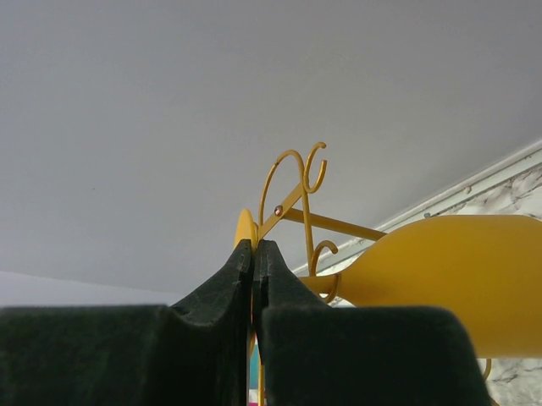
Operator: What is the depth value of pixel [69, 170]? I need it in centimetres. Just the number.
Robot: 50.9
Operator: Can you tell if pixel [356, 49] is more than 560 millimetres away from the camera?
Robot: nope
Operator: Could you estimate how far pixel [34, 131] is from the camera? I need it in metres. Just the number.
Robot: 0.434
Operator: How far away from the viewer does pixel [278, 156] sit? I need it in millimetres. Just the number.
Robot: 474
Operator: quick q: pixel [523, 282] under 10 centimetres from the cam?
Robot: nope
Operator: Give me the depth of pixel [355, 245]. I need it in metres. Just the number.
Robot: 0.689
